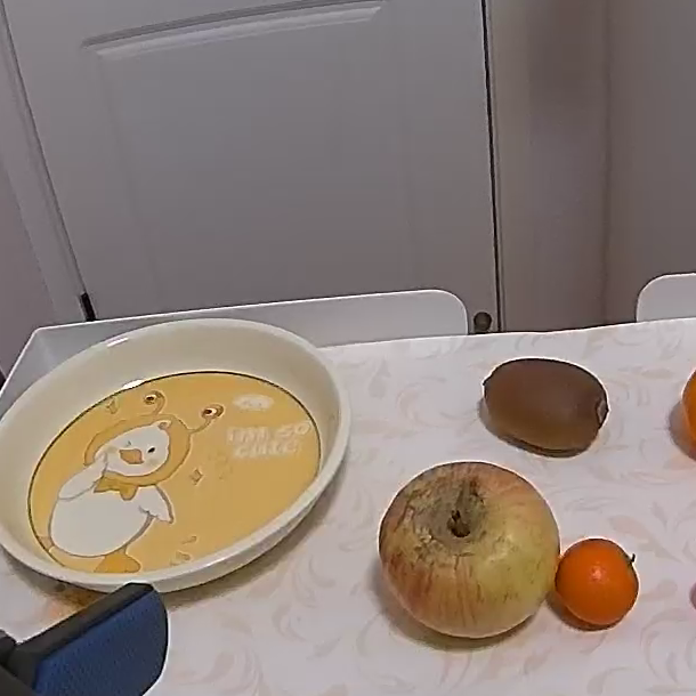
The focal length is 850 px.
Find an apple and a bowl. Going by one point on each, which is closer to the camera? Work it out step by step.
Apple: at (467, 540), depth ≈ 34.2 cm
Bowl: at (163, 458), depth ≈ 45.5 cm
Compare the depths: 34.2 < 45.5
Answer: apple
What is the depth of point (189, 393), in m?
0.492
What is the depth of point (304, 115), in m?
1.300
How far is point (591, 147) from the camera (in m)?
1.372
